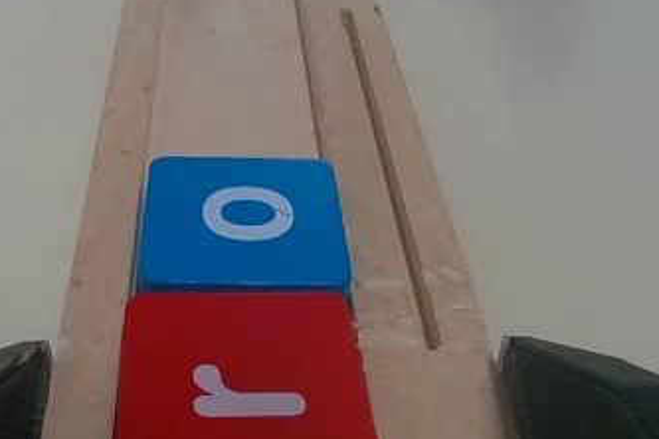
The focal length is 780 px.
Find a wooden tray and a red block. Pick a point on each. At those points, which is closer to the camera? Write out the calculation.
Wooden tray: pixel (244, 56), depth ≈ 17.4 cm
Red block: pixel (244, 420), depth ≈ 9.2 cm
Compare the depths: 9.2 < 17.4
Closer to the camera: red block
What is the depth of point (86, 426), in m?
0.097
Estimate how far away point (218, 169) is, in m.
0.130
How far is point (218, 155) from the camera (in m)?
0.146
